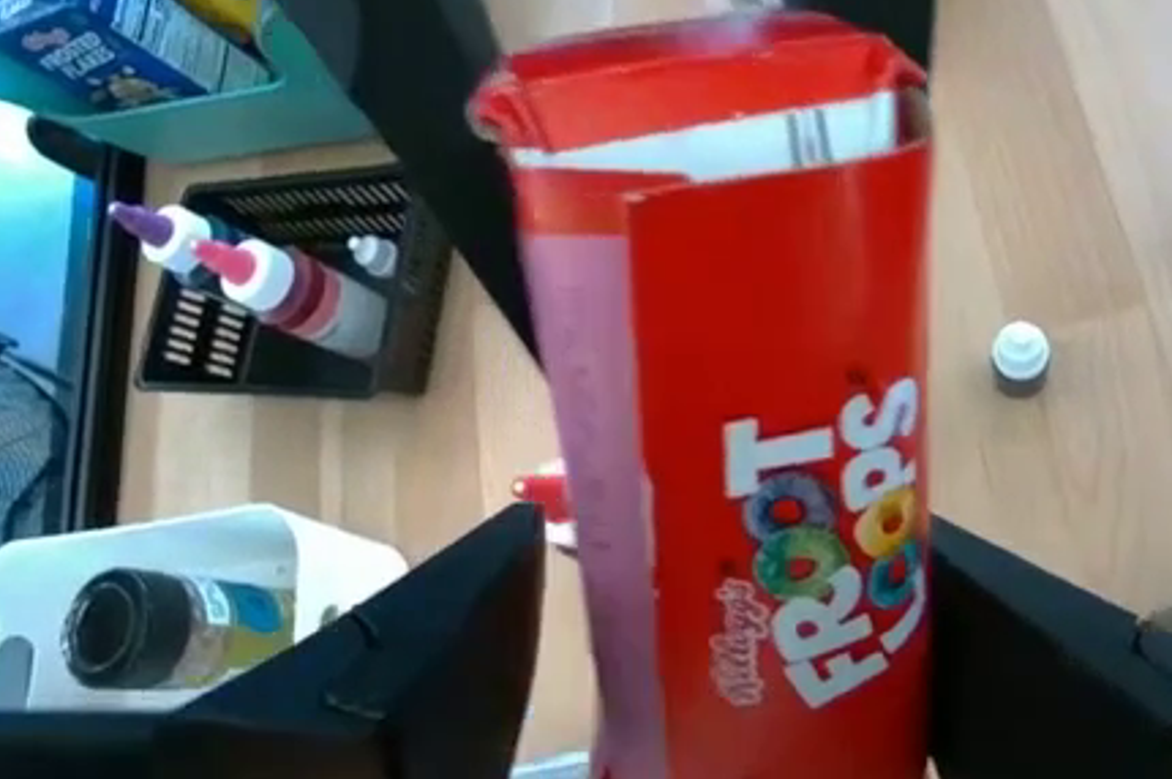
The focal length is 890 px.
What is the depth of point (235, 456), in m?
0.47
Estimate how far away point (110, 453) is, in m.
0.51
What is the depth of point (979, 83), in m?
0.36
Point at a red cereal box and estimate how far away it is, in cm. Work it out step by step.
Position in the image: (715, 140)
Endpoints: (564, 463), (921, 400)
Span in pixels = sqrt((921 - 564)^2 + (463 - 400)^2) = 363 px
True span: about 3.0 cm
Distance = focal length * true span / span in pixels = 890 * 3.0 / 363 = 7.4 cm
